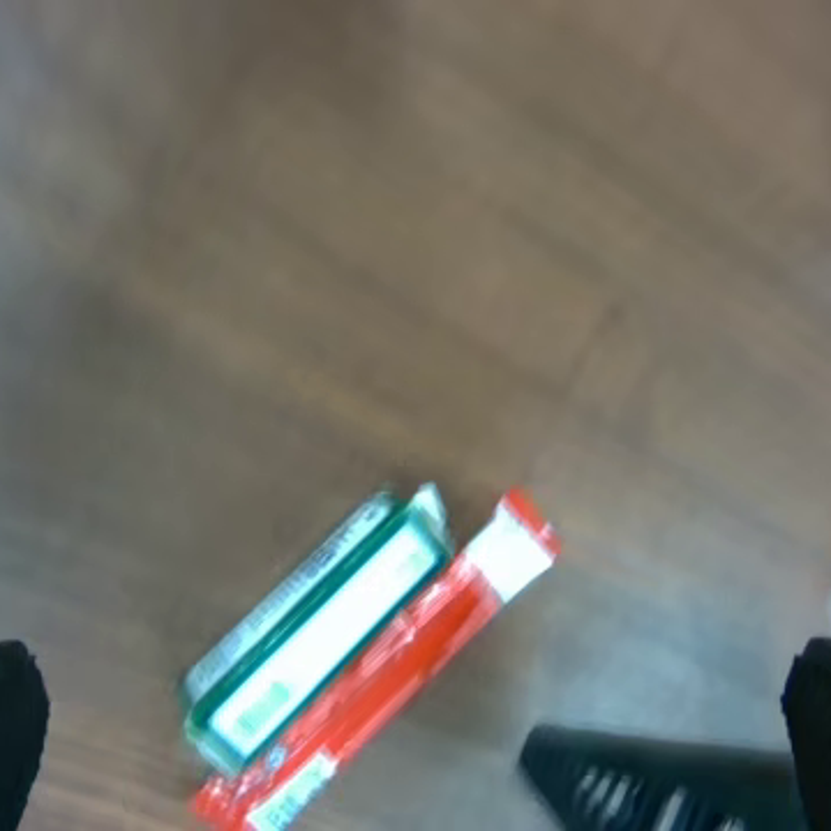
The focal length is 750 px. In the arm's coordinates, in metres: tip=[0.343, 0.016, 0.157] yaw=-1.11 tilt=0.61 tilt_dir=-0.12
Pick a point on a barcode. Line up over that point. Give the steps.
Barcode: pixel (312, 781)
Spot straight below the gripper: (237, 535)
Error right in the picture ≈ 0.026 m
Error up in the picture ≈ -0.082 m
Picture right, in the arm's axes = (cos(yaw), sin(yaw)) = (cos(-1.11), sin(-1.11)) = (0.445, -0.896)
Picture up, in the arm's axes = (-sin(yaw), cos(yaw)) = (0.896, 0.445)
Move = error right × picture right + error up × picture up = 0.026 × (0.445, -0.896) + (-0.082) × (0.896, 0.445) = (-0.062, -0.060) m
New position = tip + move = (0.343, 0.016) + (-0.062, -0.060) = (0.281, -0.044) m
Distance to move = √((-0.062)² + (-0.060)²) = 0.086 m
Lined up before the move (within 0.02 m)? 0.086 ≥ 0.02, so no
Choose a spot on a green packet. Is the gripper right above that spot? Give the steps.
Green packet: pixel (271, 665)
Spot straight below the gripper: (237, 535)
Error right in the picture ≈ 0.007 m
Error up in the picture ≈ -0.035 m
Picture right, in the arm's axes = (cos(yaw), sin(yaw)) = (cos(-1.11), sin(-1.11)) = (0.445, -0.896)
Picture up, in the arm's axes = (-sin(yaw), cos(yaw)) = (0.896, 0.445)
Move = error right × picture right + error up × picture up = 0.007 × (0.445, -0.896) + (-0.035) × (0.896, 0.445) = (-0.028, -0.022) m
New position = tip + move = (0.343, 0.016) + (-0.028, -0.022) = (0.315, -0.006) m
Distance to move = √((-0.028)² + (-0.022)²) = 0.036 m
Lined up (within 0.02 m)? 0.036 ≥ 0.02, so no
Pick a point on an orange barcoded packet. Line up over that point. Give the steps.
Orange barcoded packet: pixel (328, 739)
Spot straight below the gripper: (237, 535)
Error right in the picture ≈ 0.032 m
Error up in the picture ≈ -0.069 m
Picture right, in the arm's axes = (cos(yaw), sin(yaw)) = (cos(-1.11), sin(-1.11)) = (0.445, -0.896)
Picture up, in the arm's axes = (-sin(yaw), cos(yaw)) = (0.896, 0.445)
Move = error right × picture right + error up × picture up = 0.032 × (0.445, -0.896) + (-0.069) × (0.896, 0.445) = (-0.048, -0.059) m
New position = tip + move = (0.343, 0.016) + (-0.048, -0.059) = (0.295, -0.043) m
Distance to move = √((-0.048)² + (-0.059)²) = 0.076 m
Lined up before the move (within 0.02 m)? 0.076 ≥ 0.02, so no
